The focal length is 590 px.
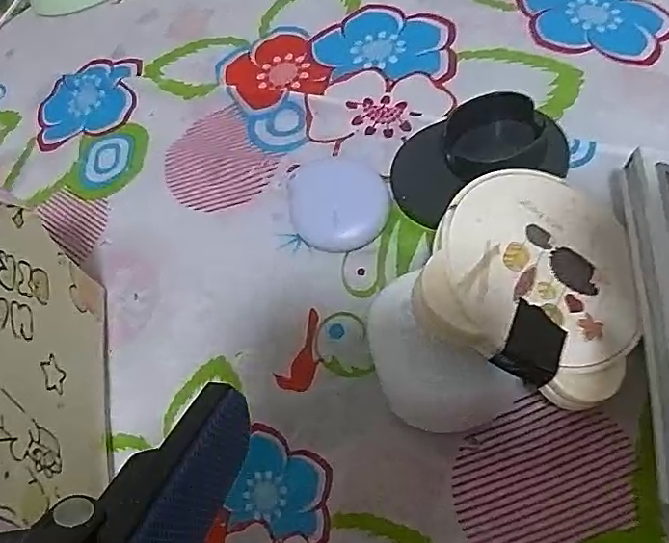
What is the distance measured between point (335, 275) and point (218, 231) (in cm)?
5.7

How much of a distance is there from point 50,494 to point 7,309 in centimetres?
5.5

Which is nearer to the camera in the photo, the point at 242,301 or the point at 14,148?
the point at 242,301

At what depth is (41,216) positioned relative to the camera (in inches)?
10.76

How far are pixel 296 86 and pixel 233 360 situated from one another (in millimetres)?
139

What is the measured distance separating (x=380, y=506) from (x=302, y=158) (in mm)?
146

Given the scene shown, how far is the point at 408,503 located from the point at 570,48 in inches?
8.42

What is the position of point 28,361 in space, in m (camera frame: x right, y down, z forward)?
(-0.096, 0.028, 0.165)

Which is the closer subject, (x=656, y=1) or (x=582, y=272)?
(x=582, y=272)

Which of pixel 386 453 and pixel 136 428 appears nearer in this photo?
pixel 386 453

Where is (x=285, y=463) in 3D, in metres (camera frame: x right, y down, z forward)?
(-0.017, 0.062, 0.186)

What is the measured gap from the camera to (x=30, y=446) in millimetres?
151

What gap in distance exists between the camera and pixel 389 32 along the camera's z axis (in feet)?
0.93

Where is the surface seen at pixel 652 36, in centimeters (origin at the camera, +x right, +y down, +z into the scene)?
(15.4, -11.7, 24.6)

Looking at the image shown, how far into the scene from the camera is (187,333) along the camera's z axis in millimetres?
219

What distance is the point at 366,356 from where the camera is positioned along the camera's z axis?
197mm

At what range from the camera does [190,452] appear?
97mm

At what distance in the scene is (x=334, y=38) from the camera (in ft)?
0.96

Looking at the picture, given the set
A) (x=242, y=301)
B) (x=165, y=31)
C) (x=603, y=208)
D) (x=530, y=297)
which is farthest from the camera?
(x=165, y=31)

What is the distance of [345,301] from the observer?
210mm

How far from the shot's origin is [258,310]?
0.710ft

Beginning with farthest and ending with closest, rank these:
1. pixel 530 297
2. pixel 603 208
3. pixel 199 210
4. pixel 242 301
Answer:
pixel 199 210 > pixel 242 301 > pixel 603 208 > pixel 530 297

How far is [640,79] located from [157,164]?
0.23 meters
